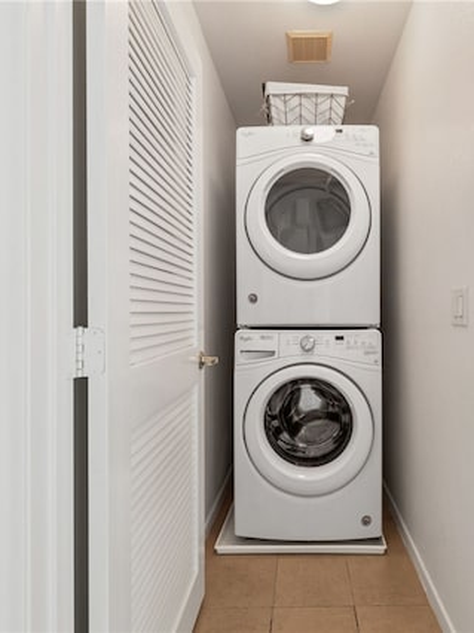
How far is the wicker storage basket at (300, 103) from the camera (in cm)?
252.7
